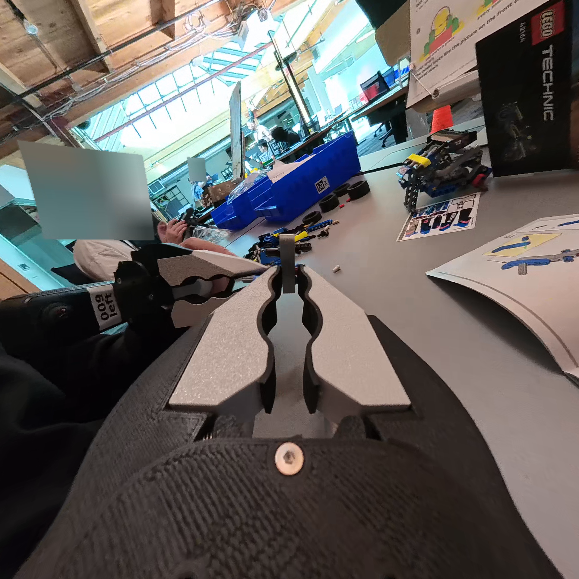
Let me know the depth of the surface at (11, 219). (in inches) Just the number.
157.9
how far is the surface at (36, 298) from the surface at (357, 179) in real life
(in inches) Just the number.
25.9
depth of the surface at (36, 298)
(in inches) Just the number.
6.6
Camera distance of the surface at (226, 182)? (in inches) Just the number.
69.0
